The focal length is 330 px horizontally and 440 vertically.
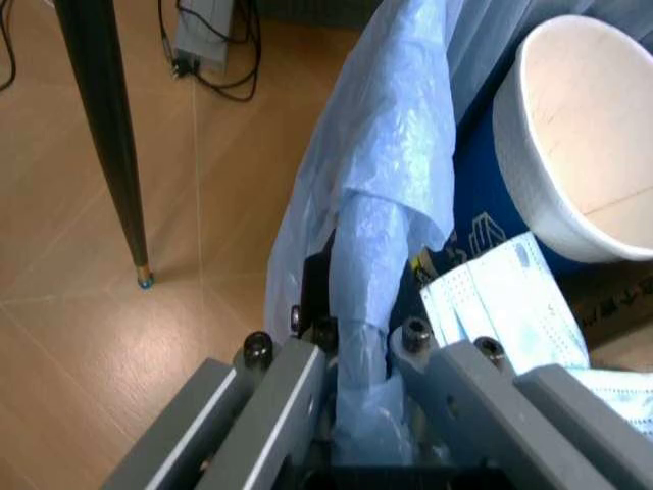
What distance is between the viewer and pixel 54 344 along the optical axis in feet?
2.135

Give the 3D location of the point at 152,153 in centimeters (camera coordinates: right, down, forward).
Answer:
(-41.6, -17.0, 79.5)

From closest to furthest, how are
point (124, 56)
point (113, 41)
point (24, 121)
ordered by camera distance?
point (113, 41)
point (24, 121)
point (124, 56)

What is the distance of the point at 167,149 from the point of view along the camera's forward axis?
0.809 m

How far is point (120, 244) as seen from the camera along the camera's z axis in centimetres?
72.9

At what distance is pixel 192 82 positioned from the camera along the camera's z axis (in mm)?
869

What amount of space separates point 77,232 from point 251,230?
1.225 ft

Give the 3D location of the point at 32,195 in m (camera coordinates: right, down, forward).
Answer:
(-0.626, -0.083, 0.699)

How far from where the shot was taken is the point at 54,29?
0.793 m

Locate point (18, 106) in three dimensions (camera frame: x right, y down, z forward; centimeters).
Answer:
(-68.5, -23.6, 73.2)

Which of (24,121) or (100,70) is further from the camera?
(24,121)

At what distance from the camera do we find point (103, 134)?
0.378 m

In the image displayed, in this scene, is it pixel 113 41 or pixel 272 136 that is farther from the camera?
pixel 272 136

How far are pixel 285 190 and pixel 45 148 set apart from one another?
541 mm

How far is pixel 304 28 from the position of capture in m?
1.016

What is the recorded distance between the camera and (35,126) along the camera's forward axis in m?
0.732

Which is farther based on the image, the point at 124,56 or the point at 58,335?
the point at 124,56

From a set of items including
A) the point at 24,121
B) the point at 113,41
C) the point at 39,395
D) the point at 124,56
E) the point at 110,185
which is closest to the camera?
the point at 113,41

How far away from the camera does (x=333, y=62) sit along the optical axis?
1.010 metres

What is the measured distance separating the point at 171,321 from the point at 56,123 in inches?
17.16

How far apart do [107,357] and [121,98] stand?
0.490 metres

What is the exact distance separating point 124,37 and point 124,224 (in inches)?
20.85

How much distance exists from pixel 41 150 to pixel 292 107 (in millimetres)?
594
